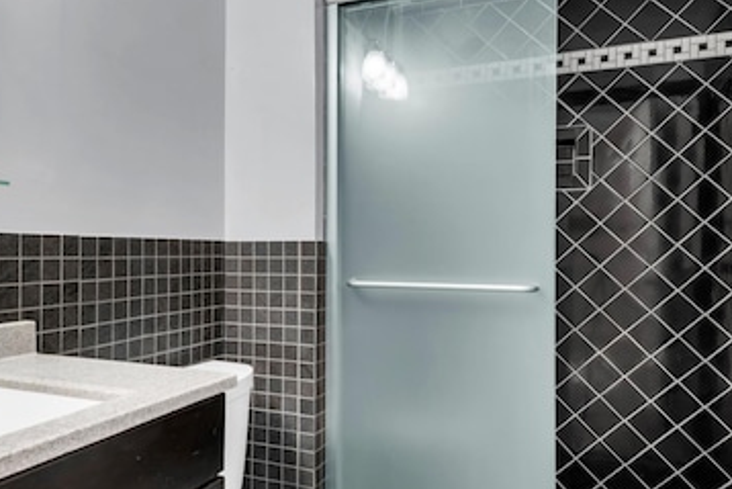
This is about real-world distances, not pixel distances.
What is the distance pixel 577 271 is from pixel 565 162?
42 centimetres

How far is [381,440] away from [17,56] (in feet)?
4.62

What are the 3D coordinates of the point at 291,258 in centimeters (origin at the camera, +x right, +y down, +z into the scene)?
(-23, 5, 187)

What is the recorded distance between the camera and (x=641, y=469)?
232cm

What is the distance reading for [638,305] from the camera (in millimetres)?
2326

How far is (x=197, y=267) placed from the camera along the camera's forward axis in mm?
1809

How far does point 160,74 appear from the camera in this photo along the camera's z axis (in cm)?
167

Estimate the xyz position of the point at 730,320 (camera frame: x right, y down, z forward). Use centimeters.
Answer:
(128, 27, 223)

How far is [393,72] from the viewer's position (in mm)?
1874

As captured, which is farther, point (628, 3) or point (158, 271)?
point (628, 3)

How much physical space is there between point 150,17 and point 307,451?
4.34 ft

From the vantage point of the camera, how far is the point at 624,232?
92.2 inches

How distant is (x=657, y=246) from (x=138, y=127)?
72.4 inches

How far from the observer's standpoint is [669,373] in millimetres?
2290

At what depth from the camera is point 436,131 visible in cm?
181

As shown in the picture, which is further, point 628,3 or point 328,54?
point 628,3

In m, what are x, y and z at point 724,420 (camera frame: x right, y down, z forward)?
(1.26, 0.63, 2.24)

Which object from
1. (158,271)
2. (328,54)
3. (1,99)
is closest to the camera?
(1,99)

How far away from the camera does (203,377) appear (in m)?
1.00

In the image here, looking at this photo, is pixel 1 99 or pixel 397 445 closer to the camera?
pixel 1 99

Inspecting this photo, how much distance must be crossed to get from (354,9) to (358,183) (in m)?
0.55

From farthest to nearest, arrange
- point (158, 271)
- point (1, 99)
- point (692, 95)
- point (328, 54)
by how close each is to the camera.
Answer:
1. point (692, 95)
2. point (328, 54)
3. point (158, 271)
4. point (1, 99)

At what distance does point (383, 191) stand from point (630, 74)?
1.15 m
